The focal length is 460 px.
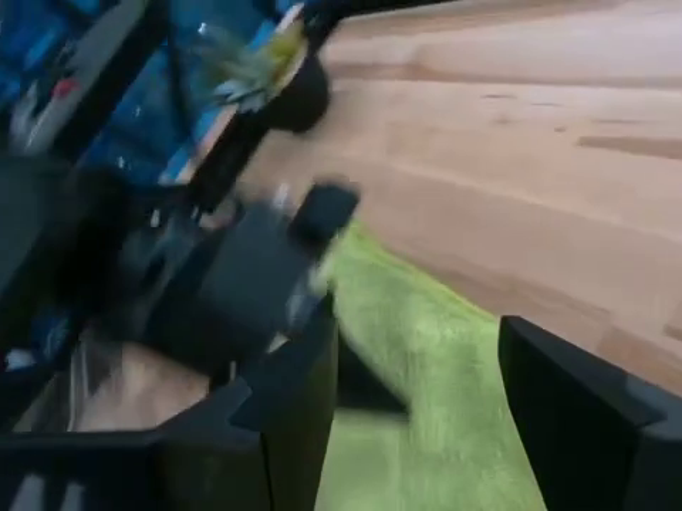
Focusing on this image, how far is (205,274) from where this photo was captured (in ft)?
0.649

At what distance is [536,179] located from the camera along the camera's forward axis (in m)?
0.282

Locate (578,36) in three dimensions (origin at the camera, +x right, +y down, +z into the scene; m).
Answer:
(0.169, -0.157, 0.312)

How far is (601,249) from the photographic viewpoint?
0.234 meters

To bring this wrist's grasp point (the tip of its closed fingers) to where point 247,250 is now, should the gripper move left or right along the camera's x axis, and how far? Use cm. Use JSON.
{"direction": "left", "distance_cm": 6.0}

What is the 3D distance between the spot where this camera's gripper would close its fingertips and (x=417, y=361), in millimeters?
171

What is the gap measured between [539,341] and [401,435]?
20.0cm

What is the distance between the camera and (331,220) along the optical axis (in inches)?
9.96

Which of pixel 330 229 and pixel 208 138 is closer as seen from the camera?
pixel 330 229

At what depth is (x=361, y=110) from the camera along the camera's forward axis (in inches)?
18.06

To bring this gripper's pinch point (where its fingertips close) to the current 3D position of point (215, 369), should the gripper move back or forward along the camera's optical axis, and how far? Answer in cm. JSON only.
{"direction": "forward", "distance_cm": 8.9}

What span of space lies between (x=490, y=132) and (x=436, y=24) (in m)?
0.175

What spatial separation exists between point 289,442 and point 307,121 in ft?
1.529

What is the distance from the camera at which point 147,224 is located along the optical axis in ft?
0.723

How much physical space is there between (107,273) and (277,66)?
12.13 inches

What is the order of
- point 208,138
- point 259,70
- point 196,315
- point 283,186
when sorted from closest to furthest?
point 196,315 < point 259,70 < point 283,186 < point 208,138

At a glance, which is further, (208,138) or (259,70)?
(208,138)

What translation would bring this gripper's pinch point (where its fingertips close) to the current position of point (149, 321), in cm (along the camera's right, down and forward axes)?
(-10.4, 1.0, 10.4)

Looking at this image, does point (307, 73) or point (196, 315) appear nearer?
point (196, 315)

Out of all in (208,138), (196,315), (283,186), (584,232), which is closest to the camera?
(196,315)

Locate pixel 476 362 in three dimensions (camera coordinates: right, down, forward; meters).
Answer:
(0.077, 0.060, 0.253)

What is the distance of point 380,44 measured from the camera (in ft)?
1.623

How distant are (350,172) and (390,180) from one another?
2.18 inches

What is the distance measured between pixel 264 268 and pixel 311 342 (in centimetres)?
12.0

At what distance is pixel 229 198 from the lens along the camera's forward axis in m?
0.571

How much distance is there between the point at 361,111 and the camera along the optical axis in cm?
45.7

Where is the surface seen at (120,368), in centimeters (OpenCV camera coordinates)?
(-25.1, 12.9, 54.6)
